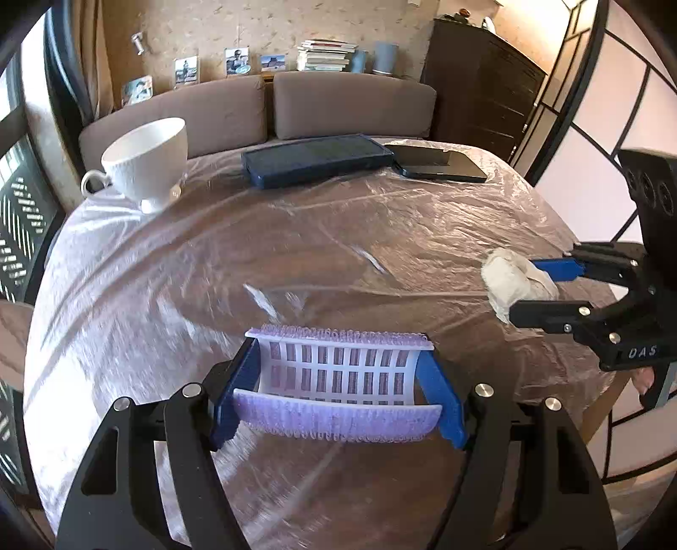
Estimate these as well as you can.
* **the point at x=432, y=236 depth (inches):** 8
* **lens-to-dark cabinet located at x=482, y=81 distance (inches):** 39
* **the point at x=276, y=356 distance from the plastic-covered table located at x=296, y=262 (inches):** 3
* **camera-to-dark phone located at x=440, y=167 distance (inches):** 10
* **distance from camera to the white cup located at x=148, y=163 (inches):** 6
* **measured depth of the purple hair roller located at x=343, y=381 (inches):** 4
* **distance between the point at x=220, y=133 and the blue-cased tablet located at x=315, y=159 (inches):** 39
